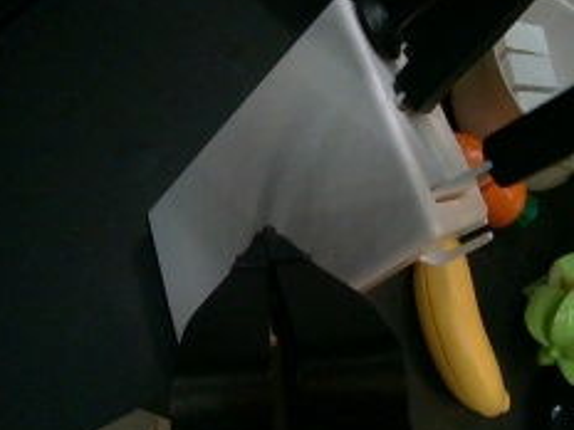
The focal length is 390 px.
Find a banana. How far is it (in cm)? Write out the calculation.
Location: (461, 349)
Edges: (428, 348), (482, 331)
Apparent size = sqrt((482 - 428)**2 + (348 - 331)**2) = 57 px
Actual size ~ 3.1 cm
Distance from the camera = focal length * actual size / apparent size = 390 * 3.1 / 57 = 21.2 cm
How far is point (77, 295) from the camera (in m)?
0.19
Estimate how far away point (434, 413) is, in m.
0.23
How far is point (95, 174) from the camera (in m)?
0.21
